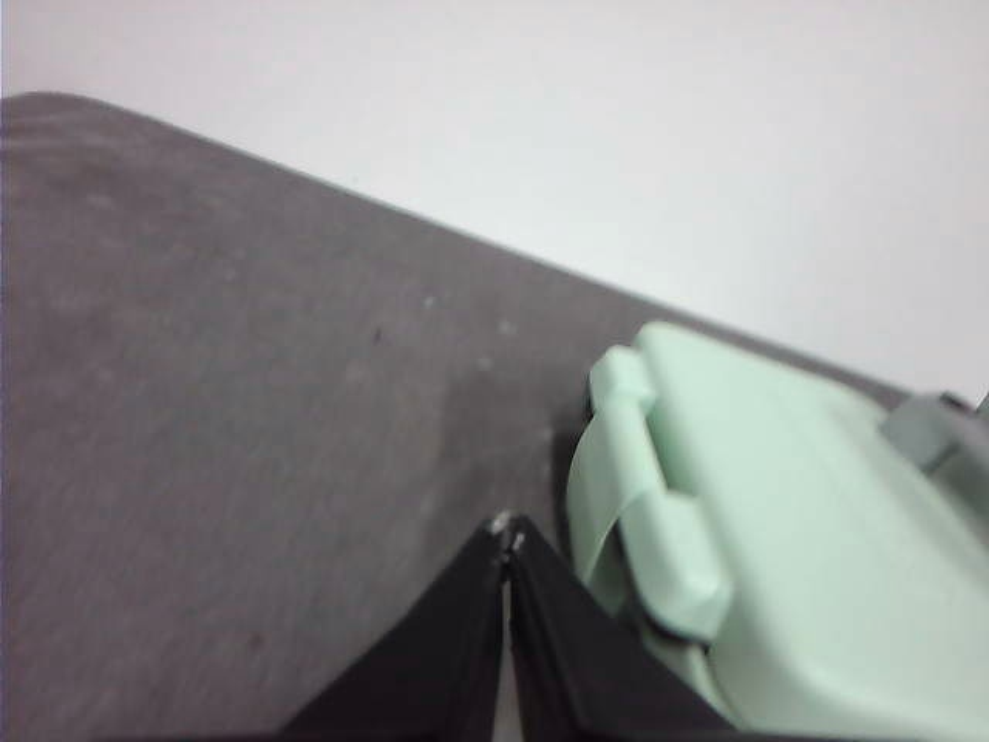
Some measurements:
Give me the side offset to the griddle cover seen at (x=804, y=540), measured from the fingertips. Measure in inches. right 4.2
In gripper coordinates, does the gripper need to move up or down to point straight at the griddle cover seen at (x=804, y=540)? down
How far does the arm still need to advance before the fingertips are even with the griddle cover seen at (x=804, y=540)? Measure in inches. 4.5
